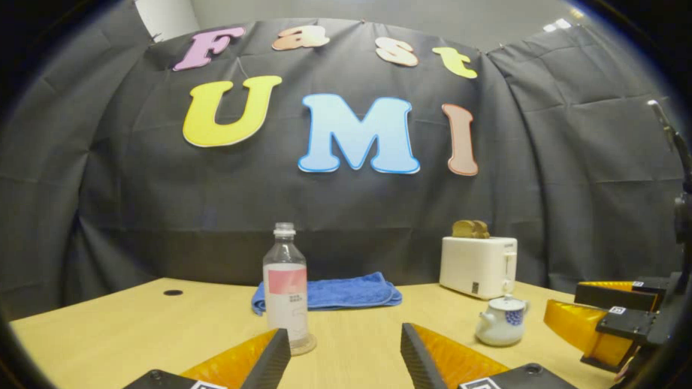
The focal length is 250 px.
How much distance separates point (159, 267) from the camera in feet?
1.948

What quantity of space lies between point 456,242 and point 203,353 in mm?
664

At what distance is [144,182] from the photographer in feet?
2.059

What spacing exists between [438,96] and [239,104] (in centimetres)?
76.2

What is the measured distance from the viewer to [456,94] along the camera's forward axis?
35.05 inches

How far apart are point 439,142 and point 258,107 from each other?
25.53 inches

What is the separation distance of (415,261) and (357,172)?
1.211ft

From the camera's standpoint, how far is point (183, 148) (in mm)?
677

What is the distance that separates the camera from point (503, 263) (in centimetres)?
47.6

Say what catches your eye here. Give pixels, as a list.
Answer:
- water bottle [285,285]

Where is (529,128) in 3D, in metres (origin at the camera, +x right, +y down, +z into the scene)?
(0.890, -0.410, 0.884)

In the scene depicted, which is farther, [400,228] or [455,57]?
[455,57]

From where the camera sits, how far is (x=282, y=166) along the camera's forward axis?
0.713 m

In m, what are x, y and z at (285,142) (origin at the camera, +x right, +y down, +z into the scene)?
(-0.190, -0.192, 0.731)

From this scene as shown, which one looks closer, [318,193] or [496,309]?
[496,309]

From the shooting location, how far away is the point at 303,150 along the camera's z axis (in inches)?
28.88

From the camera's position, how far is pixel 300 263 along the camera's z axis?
0.312m

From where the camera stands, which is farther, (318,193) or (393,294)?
(318,193)
